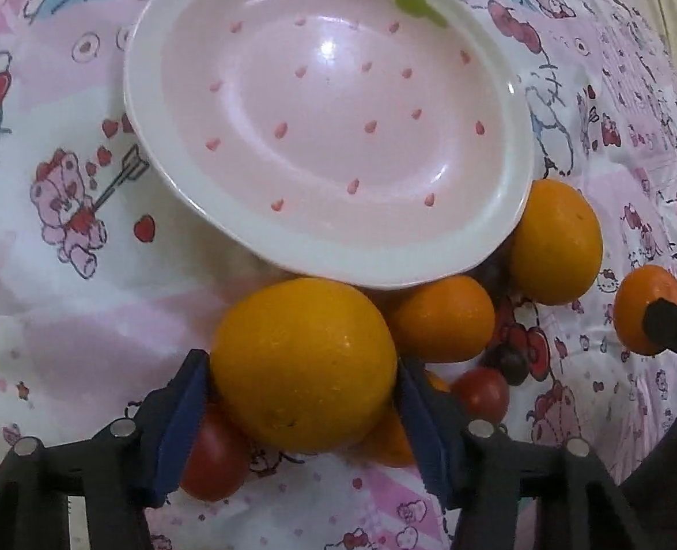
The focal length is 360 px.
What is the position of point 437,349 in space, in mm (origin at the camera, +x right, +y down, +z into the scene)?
(39, 29, 132)

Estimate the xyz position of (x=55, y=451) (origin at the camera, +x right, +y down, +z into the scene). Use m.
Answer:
(-0.066, 0.043, 0.056)

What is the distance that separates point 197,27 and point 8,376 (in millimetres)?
172

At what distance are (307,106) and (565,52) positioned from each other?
0.237 m

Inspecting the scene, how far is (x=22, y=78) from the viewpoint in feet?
0.302

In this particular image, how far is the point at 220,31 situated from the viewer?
13.5cm

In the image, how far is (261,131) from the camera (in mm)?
142

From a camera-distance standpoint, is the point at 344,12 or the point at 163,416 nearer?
the point at 163,416

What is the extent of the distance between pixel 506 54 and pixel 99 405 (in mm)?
296

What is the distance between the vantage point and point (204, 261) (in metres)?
0.126

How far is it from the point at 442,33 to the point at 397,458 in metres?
0.225

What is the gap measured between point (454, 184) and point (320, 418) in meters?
0.125

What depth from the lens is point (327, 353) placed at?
9.4cm

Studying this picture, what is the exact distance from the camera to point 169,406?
0.080m

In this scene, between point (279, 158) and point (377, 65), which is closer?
point (279, 158)

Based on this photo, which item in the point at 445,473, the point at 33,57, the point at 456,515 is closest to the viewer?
the point at 445,473

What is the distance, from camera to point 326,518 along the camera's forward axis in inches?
5.09

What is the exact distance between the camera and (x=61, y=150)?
0.336 feet

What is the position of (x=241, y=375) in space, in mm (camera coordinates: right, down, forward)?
(-27, 29, 96)

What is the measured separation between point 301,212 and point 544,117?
0.177m

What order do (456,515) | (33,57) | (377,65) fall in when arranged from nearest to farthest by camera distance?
(33,57) → (456,515) → (377,65)

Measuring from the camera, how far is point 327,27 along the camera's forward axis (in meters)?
0.159

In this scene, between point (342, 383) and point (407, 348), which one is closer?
point (342, 383)
